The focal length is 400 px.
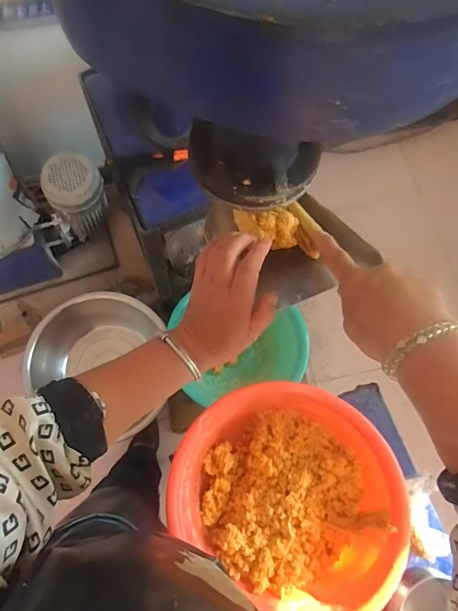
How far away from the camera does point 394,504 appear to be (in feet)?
2.492

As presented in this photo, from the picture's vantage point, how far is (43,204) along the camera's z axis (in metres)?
1.405

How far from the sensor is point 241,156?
417mm

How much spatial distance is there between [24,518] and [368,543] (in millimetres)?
748

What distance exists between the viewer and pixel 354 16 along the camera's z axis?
0.159 meters

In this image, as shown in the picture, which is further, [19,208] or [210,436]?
[19,208]

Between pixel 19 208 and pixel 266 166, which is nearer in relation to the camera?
pixel 266 166

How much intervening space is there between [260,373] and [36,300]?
35.46 inches

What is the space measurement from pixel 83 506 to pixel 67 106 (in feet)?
4.137

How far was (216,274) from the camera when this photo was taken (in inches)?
16.12

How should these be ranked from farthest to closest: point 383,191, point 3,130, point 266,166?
point 383,191
point 3,130
point 266,166

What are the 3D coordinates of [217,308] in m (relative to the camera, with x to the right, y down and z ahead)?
(-0.014, 0.003, 0.410)

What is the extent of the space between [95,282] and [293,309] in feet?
2.524

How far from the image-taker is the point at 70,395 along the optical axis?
371 millimetres

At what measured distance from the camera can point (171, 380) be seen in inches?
15.77

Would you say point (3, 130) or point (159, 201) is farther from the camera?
point (3, 130)

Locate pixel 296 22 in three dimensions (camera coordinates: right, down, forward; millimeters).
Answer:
(25, -108, 160)

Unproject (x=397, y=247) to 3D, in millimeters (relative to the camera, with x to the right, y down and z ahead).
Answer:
(682, -236, 1749)

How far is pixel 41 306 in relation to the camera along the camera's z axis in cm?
151.9

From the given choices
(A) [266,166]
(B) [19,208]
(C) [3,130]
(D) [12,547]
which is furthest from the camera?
(C) [3,130]

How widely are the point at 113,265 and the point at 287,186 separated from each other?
1.241 meters

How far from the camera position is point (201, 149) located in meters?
0.425

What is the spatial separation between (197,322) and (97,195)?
962 millimetres
